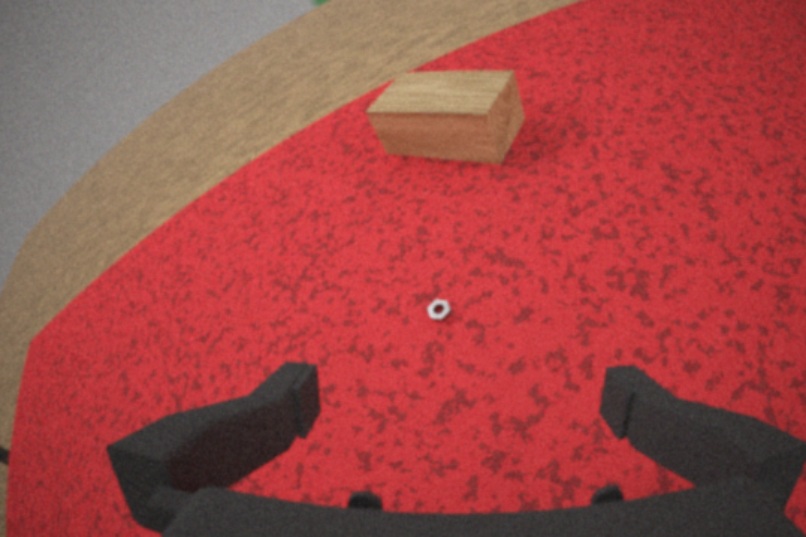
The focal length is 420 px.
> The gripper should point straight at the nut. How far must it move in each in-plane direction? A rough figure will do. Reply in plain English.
Go 8 mm left and 1 mm up.
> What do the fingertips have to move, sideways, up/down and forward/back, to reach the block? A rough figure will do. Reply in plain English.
Head 2 mm left, 104 mm up and 141 mm forward.
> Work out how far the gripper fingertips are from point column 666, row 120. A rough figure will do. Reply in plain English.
Approximately 228 mm.
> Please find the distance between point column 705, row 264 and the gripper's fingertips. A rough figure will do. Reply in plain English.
approx 139 mm
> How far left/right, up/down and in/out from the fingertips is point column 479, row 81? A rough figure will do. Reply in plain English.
Go 18 mm right, 130 mm up and 155 mm forward.
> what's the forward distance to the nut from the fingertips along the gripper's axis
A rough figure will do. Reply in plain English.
Roughly 91 mm.
